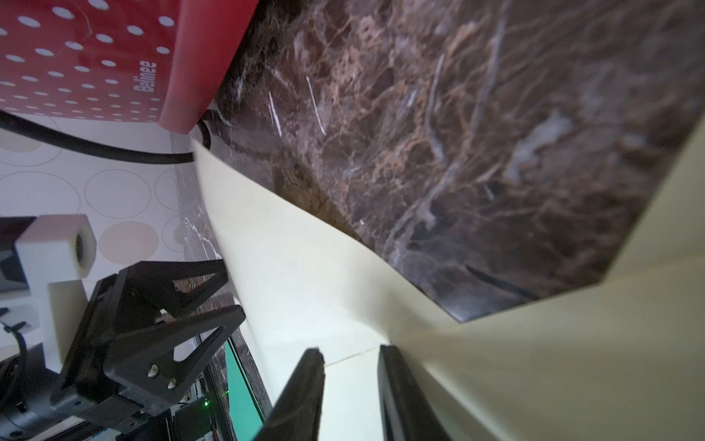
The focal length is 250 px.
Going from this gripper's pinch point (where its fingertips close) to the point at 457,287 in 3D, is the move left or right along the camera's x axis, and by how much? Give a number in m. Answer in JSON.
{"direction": "right", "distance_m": 0.031}

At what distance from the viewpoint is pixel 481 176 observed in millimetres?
63

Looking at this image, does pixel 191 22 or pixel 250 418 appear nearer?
pixel 191 22

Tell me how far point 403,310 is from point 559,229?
5.1cm

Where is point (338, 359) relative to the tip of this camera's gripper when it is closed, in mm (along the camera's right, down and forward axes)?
(-6, 14, 27)

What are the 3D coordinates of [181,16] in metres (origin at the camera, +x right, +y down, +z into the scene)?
(-0.081, -0.091, 0.118)

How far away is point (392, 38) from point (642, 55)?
2.25 inches

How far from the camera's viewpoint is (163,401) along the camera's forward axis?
14.9 cm

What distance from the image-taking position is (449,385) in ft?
0.251

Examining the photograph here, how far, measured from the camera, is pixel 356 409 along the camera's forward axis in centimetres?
11.7

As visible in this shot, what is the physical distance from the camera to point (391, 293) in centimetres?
9.0

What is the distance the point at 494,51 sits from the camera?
5.7 centimetres

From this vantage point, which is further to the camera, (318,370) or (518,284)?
(318,370)

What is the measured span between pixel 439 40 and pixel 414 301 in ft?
0.238

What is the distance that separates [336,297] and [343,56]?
0.310ft

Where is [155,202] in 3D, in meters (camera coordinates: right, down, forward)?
(-0.449, -0.035, 0.569)

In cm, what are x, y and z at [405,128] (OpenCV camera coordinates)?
(1.8, -2.7, 7.8)

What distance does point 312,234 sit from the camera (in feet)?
0.412

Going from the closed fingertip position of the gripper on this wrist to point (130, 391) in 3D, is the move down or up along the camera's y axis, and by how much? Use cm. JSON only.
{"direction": "down", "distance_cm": 3.7}

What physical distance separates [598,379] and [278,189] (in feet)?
0.483

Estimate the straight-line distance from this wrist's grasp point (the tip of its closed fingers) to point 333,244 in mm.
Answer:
44

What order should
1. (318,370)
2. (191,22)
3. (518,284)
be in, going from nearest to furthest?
(518,284)
(318,370)
(191,22)

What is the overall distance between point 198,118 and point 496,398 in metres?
0.271

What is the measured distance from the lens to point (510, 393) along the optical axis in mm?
64

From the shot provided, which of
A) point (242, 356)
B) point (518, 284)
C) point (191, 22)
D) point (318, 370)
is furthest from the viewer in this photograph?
point (242, 356)

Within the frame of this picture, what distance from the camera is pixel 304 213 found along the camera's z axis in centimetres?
13.2
